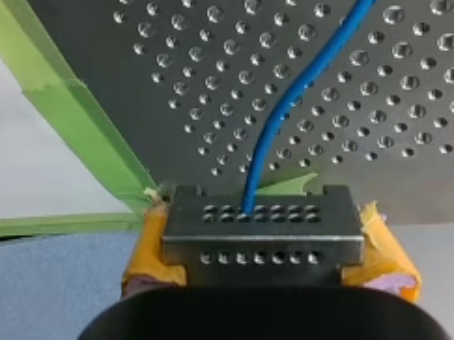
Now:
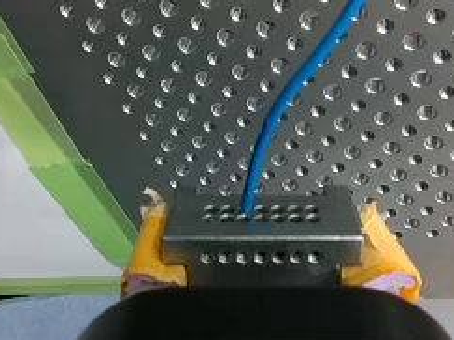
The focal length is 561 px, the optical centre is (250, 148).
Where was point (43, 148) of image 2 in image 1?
[35, 68]
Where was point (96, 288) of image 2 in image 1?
[100, 226]
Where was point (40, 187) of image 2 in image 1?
[35, 114]
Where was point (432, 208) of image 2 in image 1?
[445, 120]
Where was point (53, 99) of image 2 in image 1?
[41, 11]
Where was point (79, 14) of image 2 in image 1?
out of view
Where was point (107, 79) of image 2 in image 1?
out of view
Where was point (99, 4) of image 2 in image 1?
out of view
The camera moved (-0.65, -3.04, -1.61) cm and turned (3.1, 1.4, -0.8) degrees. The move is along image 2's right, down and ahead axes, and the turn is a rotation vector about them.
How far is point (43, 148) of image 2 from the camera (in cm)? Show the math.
Same point in image 1: (35, 68)
Lens distortion: small
Without the rotation = (35, 68) rotated by (-3.1, -1.4, 0.8) degrees = (21, 95)
Shift in y = 95 - 148 = -53 px
Pixels from centre = 95 - 148 = -53 px
Depth = (focal length * move down - pixels from centre * move ahead) / shift = (561 * (-3.04) - (-53) * (-1.61)) / (-53) = (-1705.44 - 85.33) / (-53) = -1790.77 / (-53) = 33.8 cm
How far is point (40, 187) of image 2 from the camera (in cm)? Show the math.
Same point in image 1: (35, 114)
Lens distortion: small
Without the rotation = (35, 114) rotated by (-3.1, -1.4, 0.8) degrees = (20, 141)
Shift in y = 141 - 187 = -46 px
Pixels from centre = 141 - 148 = -7 px
Depth = (focal length * move down - pixels from centre * move ahead) / shift = (561 * (-3.04) - (-7) * (-1.61)) / (-46) = (-1705.44 - 11.27) / (-46) = -1716.71 / (-46) = 37.3 cm
